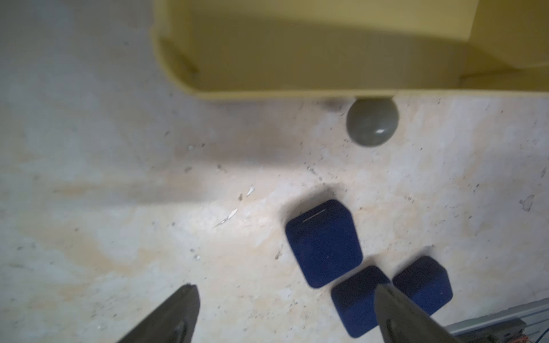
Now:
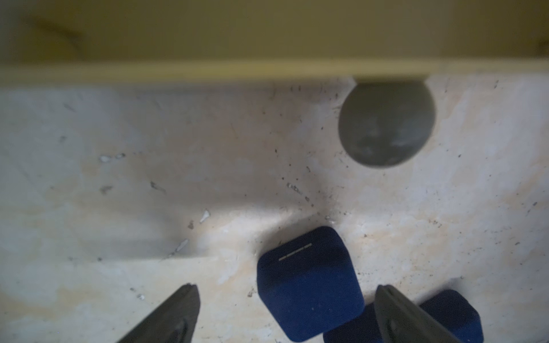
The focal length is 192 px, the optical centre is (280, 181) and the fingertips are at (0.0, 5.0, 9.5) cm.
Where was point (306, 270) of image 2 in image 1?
[323, 225]
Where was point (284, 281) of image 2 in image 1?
[308, 234]
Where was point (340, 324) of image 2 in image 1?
[346, 275]
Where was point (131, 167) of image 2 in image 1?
[206, 153]
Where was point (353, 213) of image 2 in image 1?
[352, 190]
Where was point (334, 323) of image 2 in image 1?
[342, 272]
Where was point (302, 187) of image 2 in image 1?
[317, 170]
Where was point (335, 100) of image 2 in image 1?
[339, 110]
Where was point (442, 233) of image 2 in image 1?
[415, 208]
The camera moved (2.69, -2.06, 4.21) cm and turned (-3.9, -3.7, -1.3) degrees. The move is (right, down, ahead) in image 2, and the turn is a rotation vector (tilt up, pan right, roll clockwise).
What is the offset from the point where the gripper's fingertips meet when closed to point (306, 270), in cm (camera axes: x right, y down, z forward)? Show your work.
Same point in image 1: (323, 225)
Lens distortion: small
Corrected for the turn = (323, 225) rotated by (3.9, 3.7, 1.3) degrees = (335, 213)
Disparity in y = 213 - 270 = -57 px
Pixels from centre = 213 - 181 = 32 px
Depth = (focal length * move down - pixels from centre * move ahead) / disparity = (192 * (-2.06) - 32 * 4.21) / (-57) = (-395.52 - 134.72) / (-57) = -530.24 / (-57) = 9.3 cm
Right of the camera ~ 1.3 cm
Down from the camera ~ 4.0 cm
From the fingertips = (right, down, depth) - fingertips = (1.3, 4.0, 9.3) - (0.0, 5.0, 9.5) = (1.3, -1.0, -0.2) cm
Between the fingers? maybe
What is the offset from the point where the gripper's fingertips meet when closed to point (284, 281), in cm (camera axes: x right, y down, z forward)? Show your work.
Same point in image 1: (308, 234)
Lens distortion: small
Corrected for the turn = (308, 234) rotated by (3.9, 3.7, 1.3) degrees = (319, 221)
Disparity in y = 221 - 281 = -60 px
Pixels from centre = 221 - 181 = 40 px
Depth = (focal length * move down - pixels from centre * move ahead) / disparity = (192 * (-2.06) - 40 * 4.21) / (-60) = (-395.52 - 168.4) / (-60) = -563.92 / (-60) = 9.4 cm
Right of the camera ~ 0.2 cm
Down from the camera ~ 4.6 cm
From the fingertips = (right, down, depth) - fingertips = (0.2, 4.6, 9.4) - (0.0, 5.0, 9.5) = (0.2, -0.4, -0.1) cm
Between the fingers? yes
